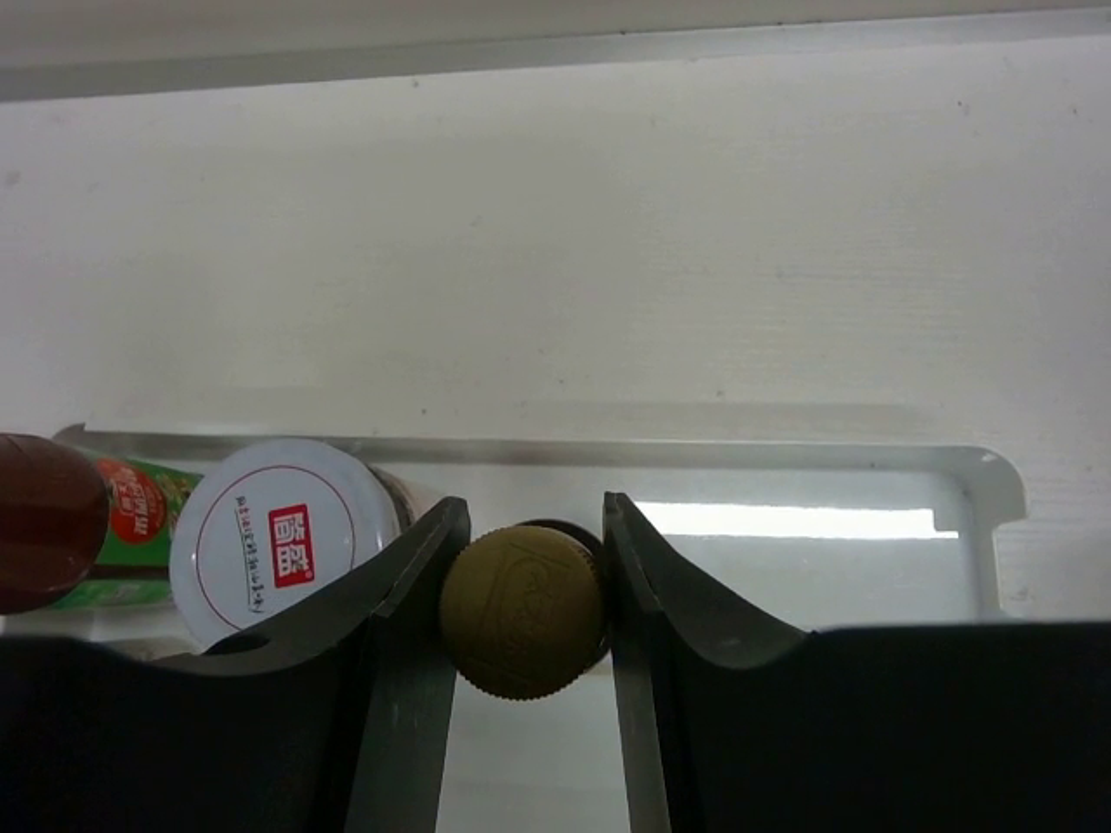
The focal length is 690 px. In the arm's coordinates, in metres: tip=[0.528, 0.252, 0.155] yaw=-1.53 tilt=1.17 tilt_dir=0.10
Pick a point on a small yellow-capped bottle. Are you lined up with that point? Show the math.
Small yellow-capped bottle: at (523, 611)
Where the gripper would land, going straight down: (586, 564)
Gap right in the image ≈ 0.004 m
Gap up in the image ≈ -0.022 m
Image right, in the arm's axes = (cos(yaw), sin(yaw)) = (cos(-1.53), sin(-1.53)) = (0.041, -0.999)
Image up, in the arm's axes = (-sin(yaw), cos(yaw)) = (0.999, 0.041)
Move = gap right × image right + gap up × image up = 0.004 × (0.041, -0.999) + (-0.022) × (0.999, 0.041) = (-0.022, -0.005) m
Goal = tip + move = (0.528, 0.252) + (-0.022, -0.005) = (0.506, 0.247) m
Length of the move = √((-0.022)² + (-0.005)²) = 0.023 m
Lined up (within 0.02 m)? 0.023 ≥ 0.02, so no
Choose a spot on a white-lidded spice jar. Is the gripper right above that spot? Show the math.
White-lidded spice jar: at (273, 544)
Where the gripper would land, going straight down: (586, 564)
Gap right in the image ≈ -0.074 m
Gap up in the image ≈ -0.003 m
Image right, in the arm's axes = (cos(yaw), sin(yaw)) = (cos(-1.53), sin(-1.53)) = (0.041, -0.999)
Image up, in the arm's axes = (-sin(yaw), cos(yaw)) = (0.999, 0.041)
Move = gap right × image right + gap up × image up = -0.074 × (0.041, -0.999) + (-0.003) × (0.999, 0.041) = (-0.006, 0.074) m
Goal = tip + move = (0.528, 0.252) + (-0.006, 0.074) = (0.522, 0.326) m
Length of the move = √((-0.006)² + 0.074²) = 0.074 m
Lined up (within 0.02 m)? 0.074 ≥ 0.02, so no
